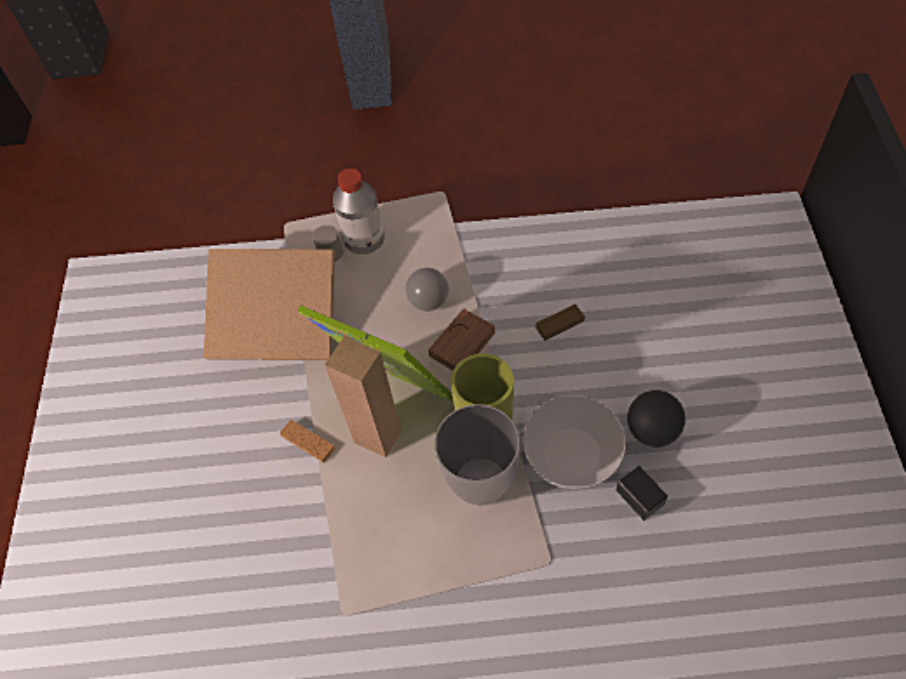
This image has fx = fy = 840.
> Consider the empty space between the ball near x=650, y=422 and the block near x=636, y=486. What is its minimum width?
3 cm
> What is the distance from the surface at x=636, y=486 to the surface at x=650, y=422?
7 cm
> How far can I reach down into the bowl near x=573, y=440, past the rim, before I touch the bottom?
4 cm
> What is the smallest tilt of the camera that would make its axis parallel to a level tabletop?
57 degrees
